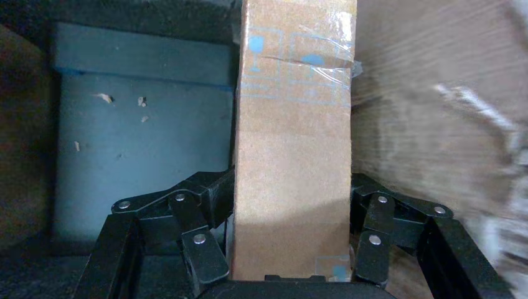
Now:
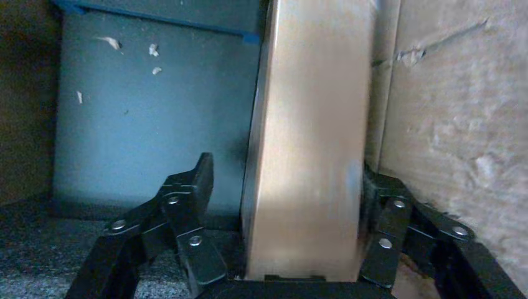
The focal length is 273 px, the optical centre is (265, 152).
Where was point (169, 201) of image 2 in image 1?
on the gripper
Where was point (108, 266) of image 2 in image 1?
on the gripper
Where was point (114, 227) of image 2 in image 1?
on the gripper
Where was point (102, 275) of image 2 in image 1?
on the gripper
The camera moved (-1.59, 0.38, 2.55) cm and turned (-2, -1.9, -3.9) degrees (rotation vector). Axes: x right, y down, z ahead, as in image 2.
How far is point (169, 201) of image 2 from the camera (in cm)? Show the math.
Match in image 1: it moves with the camera, so can't triangulate
Depth ≈ 10.7 cm
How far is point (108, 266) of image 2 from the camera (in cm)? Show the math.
Match in image 1: it moves with the camera, so can't triangulate
Depth ≈ 7.7 cm
